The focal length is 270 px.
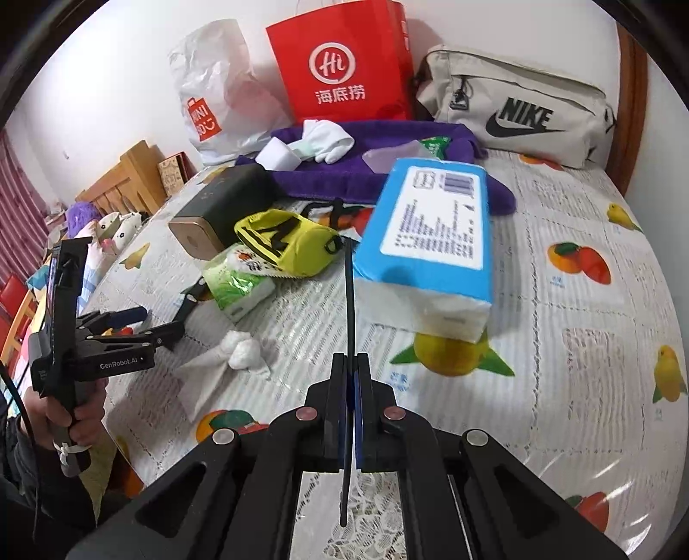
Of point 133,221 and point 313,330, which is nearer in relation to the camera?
point 313,330

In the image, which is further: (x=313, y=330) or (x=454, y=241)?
(x=313, y=330)

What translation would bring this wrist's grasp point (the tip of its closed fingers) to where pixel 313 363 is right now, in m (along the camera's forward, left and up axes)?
(0.056, 0.028, -0.014)

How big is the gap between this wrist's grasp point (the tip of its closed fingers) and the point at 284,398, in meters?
0.075

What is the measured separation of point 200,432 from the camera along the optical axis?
16.3cm

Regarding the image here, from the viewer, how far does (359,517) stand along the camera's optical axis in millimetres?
114

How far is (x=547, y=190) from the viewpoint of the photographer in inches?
10.42

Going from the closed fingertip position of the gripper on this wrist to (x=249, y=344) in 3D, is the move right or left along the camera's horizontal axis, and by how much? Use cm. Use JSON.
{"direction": "left", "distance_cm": 7.4}

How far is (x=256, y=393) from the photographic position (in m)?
0.178

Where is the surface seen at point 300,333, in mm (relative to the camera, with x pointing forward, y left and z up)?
(203, 39, -32)

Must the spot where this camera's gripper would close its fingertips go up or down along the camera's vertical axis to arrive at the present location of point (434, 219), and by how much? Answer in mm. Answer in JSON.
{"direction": "up", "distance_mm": 87}

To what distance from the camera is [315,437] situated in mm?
68

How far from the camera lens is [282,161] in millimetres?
326

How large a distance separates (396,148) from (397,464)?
0.395 meters

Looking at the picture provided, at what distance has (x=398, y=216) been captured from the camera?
17.8 cm

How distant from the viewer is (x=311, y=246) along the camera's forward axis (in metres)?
0.224

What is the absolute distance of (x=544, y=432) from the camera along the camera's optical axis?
11.9 cm

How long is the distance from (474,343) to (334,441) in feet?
0.459

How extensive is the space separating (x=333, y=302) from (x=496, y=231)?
17.6cm

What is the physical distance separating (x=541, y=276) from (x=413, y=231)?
0.134 meters

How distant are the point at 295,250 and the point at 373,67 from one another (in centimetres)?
35.9

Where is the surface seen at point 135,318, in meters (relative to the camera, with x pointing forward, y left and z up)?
(0.237, 0.254, -0.031)

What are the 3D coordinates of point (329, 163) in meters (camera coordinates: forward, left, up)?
(0.364, 0.031, 0.195)

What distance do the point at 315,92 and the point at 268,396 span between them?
19.38 inches

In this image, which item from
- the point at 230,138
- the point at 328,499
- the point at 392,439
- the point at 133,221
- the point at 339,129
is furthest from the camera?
the point at 133,221

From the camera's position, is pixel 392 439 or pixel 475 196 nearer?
pixel 392 439

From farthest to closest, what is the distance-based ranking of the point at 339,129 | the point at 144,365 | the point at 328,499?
the point at 339,129 > the point at 144,365 > the point at 328,499
